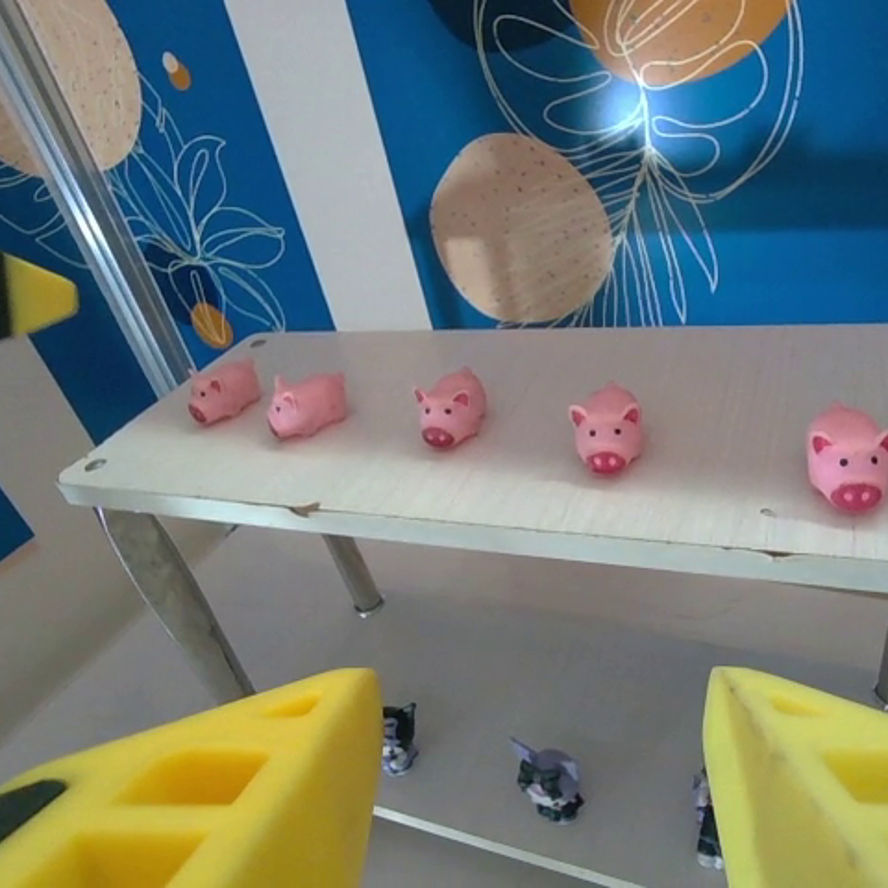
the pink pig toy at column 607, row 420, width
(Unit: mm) About 33 millimetres.
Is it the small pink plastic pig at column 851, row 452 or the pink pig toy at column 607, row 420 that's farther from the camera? the pink pig toy
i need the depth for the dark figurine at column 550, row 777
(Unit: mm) About 464 millimetres from the camera.
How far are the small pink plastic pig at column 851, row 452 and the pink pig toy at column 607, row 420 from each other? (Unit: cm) I get 10.2 centimetres.
